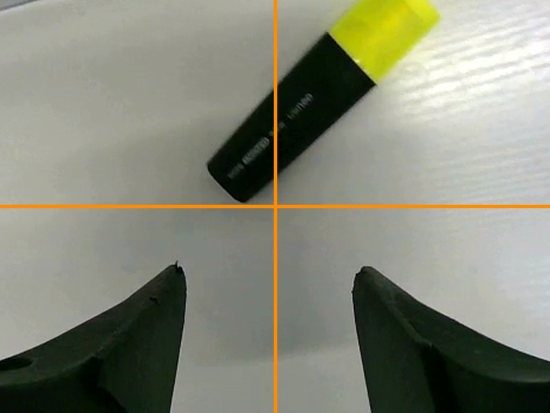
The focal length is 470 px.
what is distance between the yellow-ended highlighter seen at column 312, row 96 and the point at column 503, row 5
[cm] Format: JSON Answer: {"value_cm": 7.8}
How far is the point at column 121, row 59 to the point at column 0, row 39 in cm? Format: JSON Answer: {"value_cm": 5.8}
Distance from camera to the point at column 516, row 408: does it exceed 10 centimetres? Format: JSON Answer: {"value": false}
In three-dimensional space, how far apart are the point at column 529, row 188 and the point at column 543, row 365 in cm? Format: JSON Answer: {"value_cm": 13.3}
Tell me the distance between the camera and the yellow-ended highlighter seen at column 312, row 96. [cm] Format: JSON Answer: {"value_cm": 17.6}
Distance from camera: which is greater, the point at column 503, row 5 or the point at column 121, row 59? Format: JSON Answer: {"value": "point at column 121, row 59"}
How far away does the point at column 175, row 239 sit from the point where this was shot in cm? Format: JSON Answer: {"value_cm": 21.7}
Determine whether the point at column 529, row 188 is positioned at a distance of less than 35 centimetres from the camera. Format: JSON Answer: {"value": true}
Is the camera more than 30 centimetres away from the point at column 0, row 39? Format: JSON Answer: {"value": false}
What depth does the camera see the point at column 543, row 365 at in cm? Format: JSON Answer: {"value_cm": 7.2}
